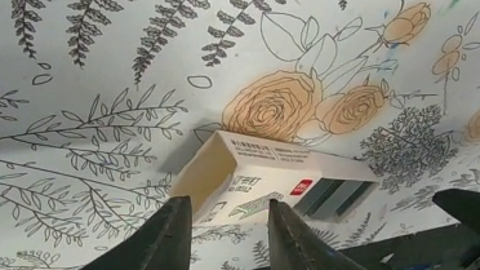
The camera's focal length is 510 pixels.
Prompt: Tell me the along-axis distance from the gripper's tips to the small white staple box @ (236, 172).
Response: The small white staple box @ (236, 172): 1.4 cm.

